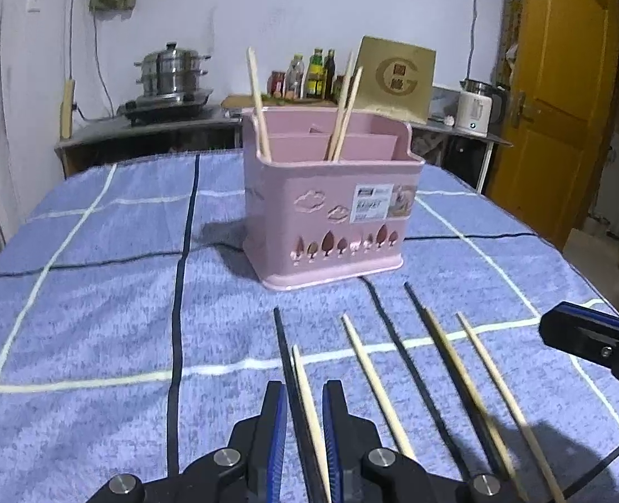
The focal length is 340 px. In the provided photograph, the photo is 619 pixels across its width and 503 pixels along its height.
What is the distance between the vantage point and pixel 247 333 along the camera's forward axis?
9.46 inches

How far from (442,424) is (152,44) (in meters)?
1.761

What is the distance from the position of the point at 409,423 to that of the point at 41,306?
0.320 metres

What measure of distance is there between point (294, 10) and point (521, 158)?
127.0cm

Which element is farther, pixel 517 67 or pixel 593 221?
pixel 593 221

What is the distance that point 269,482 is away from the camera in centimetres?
6.7

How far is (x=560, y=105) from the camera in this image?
1.269m

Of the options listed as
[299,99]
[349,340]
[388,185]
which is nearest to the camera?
[349,340]

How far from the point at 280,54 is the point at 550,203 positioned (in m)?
1.615

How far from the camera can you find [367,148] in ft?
1.017

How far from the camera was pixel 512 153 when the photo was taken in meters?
1.373

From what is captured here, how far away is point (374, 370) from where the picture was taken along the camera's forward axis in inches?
8.54

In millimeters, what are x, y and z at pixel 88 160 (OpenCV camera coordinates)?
(-910, -416, 1182)

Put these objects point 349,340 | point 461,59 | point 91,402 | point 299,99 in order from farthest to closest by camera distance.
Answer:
1. point 461,59
2. point 299,99
3. point 349,340
4. point 91,402

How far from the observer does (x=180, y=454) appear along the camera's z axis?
6.07 inches

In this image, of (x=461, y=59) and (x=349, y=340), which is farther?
(x=461, y=59)

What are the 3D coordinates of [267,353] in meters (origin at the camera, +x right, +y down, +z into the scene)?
(-0.029, 0.070, 0.226)

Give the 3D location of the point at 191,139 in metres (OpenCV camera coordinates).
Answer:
(-0.434, -0.430, 1.186)

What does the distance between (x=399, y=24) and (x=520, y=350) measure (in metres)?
1.687

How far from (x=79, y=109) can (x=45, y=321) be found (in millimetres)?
1326

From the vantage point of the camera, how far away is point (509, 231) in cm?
44.4

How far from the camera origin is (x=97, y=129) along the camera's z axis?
1.088 m

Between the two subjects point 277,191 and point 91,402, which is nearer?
point 91,402
